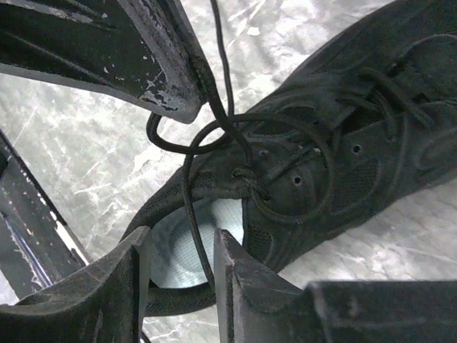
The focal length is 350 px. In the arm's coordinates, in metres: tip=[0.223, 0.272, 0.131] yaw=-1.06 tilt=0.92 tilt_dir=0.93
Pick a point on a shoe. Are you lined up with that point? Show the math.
Shoe: pixel (401, 104)
Going straight down, the gripper lands at: (270, 208)
Gap right in the image ≈ 0.081 m
Gap up in the image ≈ 0.057 m
Image right, in the arm's axes = (cos(yaw), sin(yaw)) = (cos(-1.06), sin(-1.06)) = (0.489, -0.872)
Image up, in the arm's axes = (-sin(yaw), cos(yaw)) = (0.872, 0.489)
Move = gap right * image right + gap up * image up = 0.081 * (0.489, -0.872) + 0.057 * (0.872, 0.489) = (0.089, -0.043) m
Target = tip + move = (0.223, 0.272) + (0.089, -0.043) = (0.312, 0.229) m
Length of the move = sqrt(0.089^2 + (-0.043)^2) = 0.099 m
Lined up (within 0.02 m)? 0.099 >= 0.02, so no
